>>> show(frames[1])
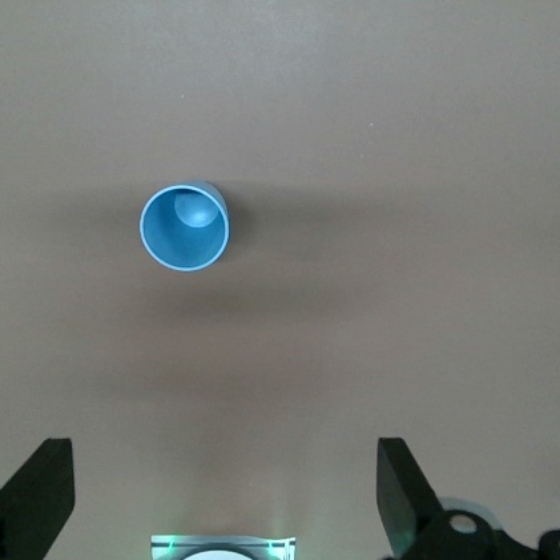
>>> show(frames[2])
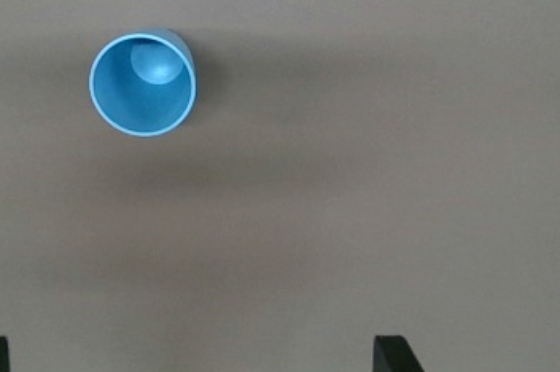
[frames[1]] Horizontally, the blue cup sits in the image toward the left.
